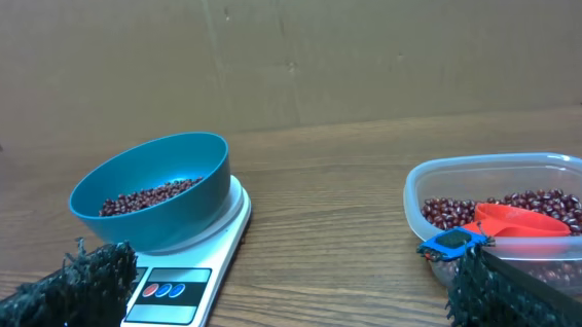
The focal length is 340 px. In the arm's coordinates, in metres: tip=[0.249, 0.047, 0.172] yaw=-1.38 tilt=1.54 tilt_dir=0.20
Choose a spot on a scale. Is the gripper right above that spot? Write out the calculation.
Scale: at (182, 270)
Where the gripper would land: below the picture
Error right in the picture ≈ -0.146 m
Error up in the picture ≈ 0.166 m
Picture right, in the arm's axes = (cos(yaw), sin(yaw)) = (cos(-1.38), sin(-1.38)) = (0.190, -0.982)
Picture up, in the arm's axes = (-sin(yaw), cos(yaw)) = (0.982, 0.190)
Move = error right * picture right + error up * picture up = -0.146 * (0.190, -0.982) + 0.166 * (0.982, 0.190) = (0.135, 0.175) m
Target = tip + move = (0.249, 0.047) + (0.135, 0.175) = (0.384, 0.222) m
Length of the move = sqrt(0.135^2 + 0.175^2) = 0.221 m
Lined up (within 0.02 m)? 0.221 >= 0.02, so no
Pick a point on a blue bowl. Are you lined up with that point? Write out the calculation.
Blue bowl: at (189, 155)
Where the gripper would land: below the picture
Error right in the picture ≈ -0.166 m
Error up in the picture ≈ 0.310 m
Picture right, in the arm's axes = (cos(yaw), sin(yaw)) = (cos(-1.38), sin(-1.38)) = (0.190, -0.982)
Picture up, in the arm's axes = (-sin(yaw), cos(yaw)) = (0.982, 0.190)
Move = error right * picture right + error up * picture up = -0.166 * (0.190, -0.982) + 0.310 * (0.982, 0.190) = (0.273, 0.222) m
Target = tip + move = (0.249, 0.047) + (0.273, 0.222) = (0.522, 0.269) m
Length of the move = sqrt(0.273^2 + 0.222^2) = 0.352 m
Lined up (within 0.02 m)? 0.352 >= 0.02, so no
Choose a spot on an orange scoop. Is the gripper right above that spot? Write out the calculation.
Orange scoop: at (516, 227)
Where the gripper would land: below the picture
Error right in the picture ≈ 0.141 m
Error up in the picture ≈ 0.120 m
Picture right, in the arm's axes = (cos(yaw), sin(yaw)) = (cos(-1.38), sin(-1.38)) = (0.190, -0.982)
Picture up, in the arm's axes = (-sin(yaw), cos(yaw)) = (0.982, 0.190)
Move = error right * picture right + error up * picture up = 0.141 * (0.190, -0.982) + 0.120 * (0.982, 0.190) = (0.145, -0.116) m
Target = tip + move = (0.249, 0.047) + (0.145, -0.116) = (0.394, -0.069) m
Length of the move = sqrt(0.145^2 + (-0.116)^2) = 0.186 m
Lined up (within 0.02 m)? 0.186 >= 0.02, so no
